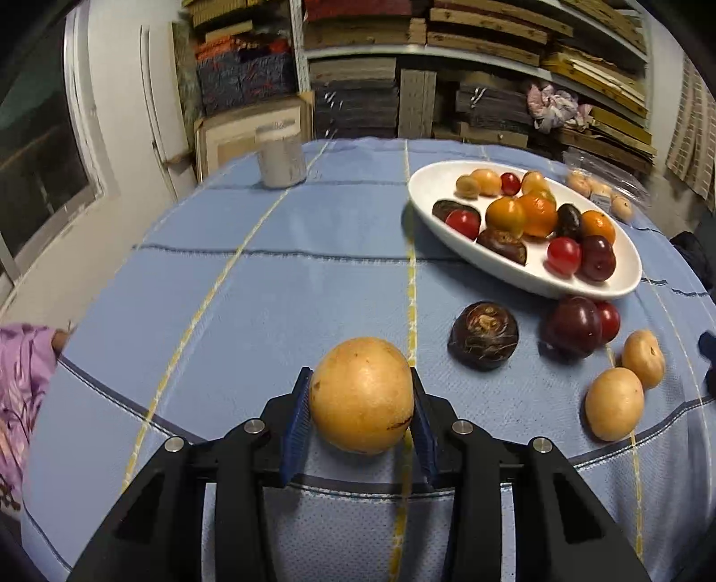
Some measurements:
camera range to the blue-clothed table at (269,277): 213 millimetres
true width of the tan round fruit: 37 millimetres
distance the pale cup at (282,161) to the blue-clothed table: 195 millimetres
